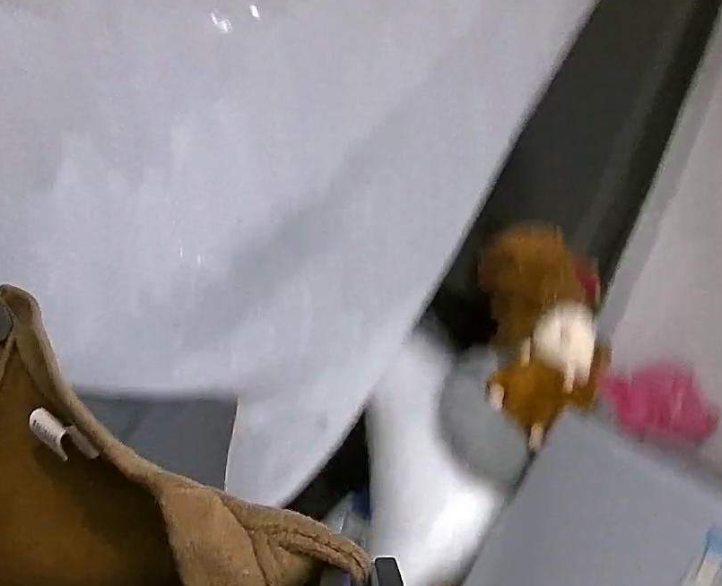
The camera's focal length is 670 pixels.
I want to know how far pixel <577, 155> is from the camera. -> 1.413 metres.
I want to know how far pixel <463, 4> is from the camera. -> 0.976 metres.
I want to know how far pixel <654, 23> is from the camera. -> 1.428 metres.
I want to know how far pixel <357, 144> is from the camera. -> 1.012 metres.
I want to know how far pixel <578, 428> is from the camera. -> 0.864 metres.
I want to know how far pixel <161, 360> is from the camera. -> 0.960 metres.
